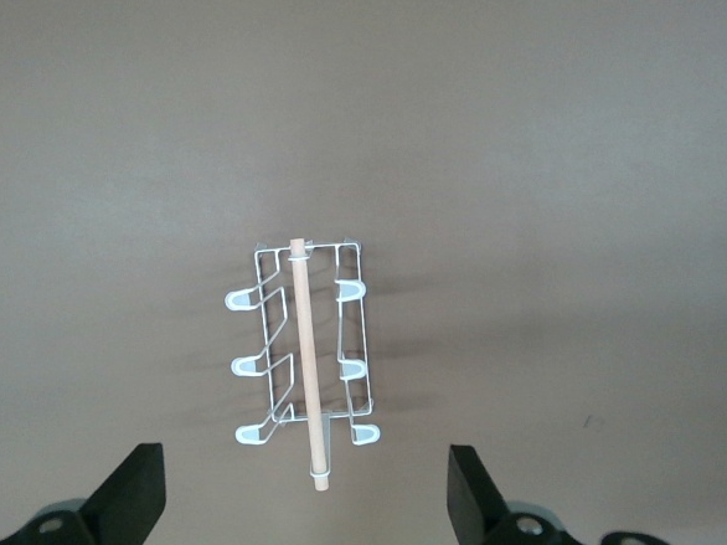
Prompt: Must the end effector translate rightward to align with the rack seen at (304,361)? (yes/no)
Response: no

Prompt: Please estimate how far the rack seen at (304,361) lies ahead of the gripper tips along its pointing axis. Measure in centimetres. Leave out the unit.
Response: 29.6

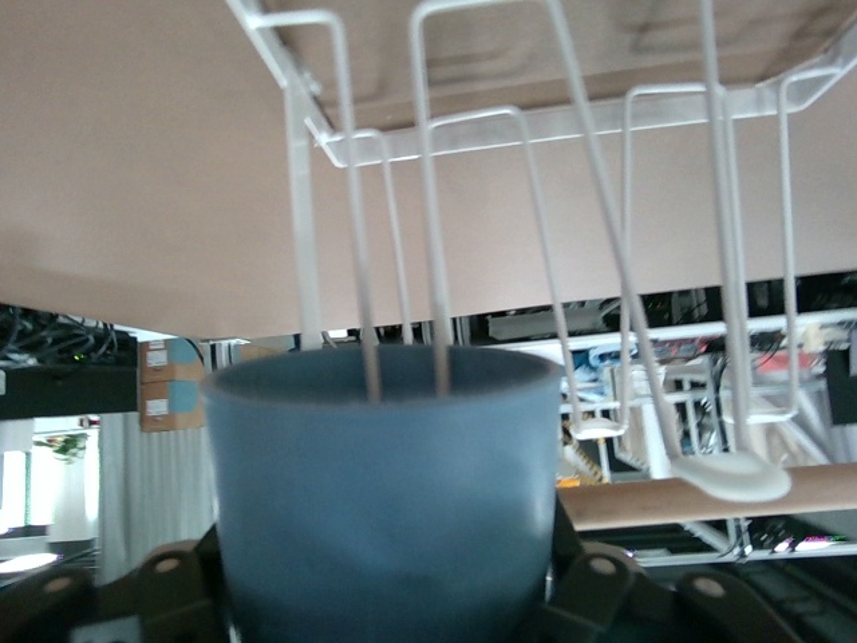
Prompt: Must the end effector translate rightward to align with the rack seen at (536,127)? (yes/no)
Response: yes

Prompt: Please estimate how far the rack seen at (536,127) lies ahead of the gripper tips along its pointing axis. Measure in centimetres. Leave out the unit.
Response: 10.9

